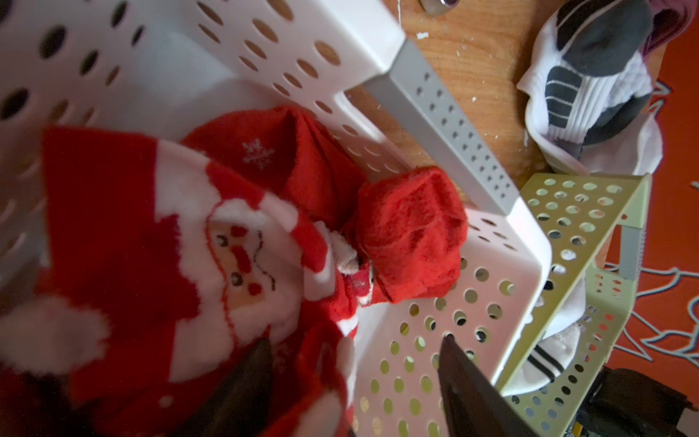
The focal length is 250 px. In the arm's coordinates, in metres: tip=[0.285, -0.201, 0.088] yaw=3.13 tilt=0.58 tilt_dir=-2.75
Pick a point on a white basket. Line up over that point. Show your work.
White basket: at (180, 47)
Spot straight below the gripper: (343, 335)
Gap right in the picture ≈ -0.043 m
Gap up in the picture ≈ 0.108 m
Picture right, in the arm's axes = (cos(yaw), sin(yaw)) = (cos(3.13), sin(3.13)) = (-1.000, 0.012)
Picture up, in the arm's axes = (-sin(yaw), cos(yaw)) = (-0.012, -1.000)
Move = gap right × picture right + gap up × picture up = -0.043 × (-1.000, 0.012) + 0.108 × (-0.012, -1.000) = (0.042, -0.109) m
New position = tip + move = (0.285, -0.201) + (0.042, -0.109) = (0.327, -0.310) m
Distance to move = √(0.042² + (-0.109)²) = 0.117 m
Already lined up (within 0.02 m)? 0.117 ≥ 0.02, so no
